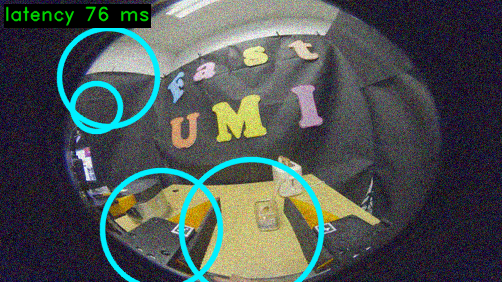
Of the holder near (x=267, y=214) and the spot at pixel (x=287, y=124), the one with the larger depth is the spot at pixel (x=287, y=124).
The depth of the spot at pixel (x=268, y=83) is 74.4cm.
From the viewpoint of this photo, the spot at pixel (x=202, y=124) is 89.4cm away.
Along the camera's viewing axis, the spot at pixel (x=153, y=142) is 101.1cm out.
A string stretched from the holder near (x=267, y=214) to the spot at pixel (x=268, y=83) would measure 83.7cm.
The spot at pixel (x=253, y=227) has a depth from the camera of 38.0cm.
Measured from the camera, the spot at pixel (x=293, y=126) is 72.9cm away.
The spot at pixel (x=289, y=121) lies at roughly 73.1cm from the camera.
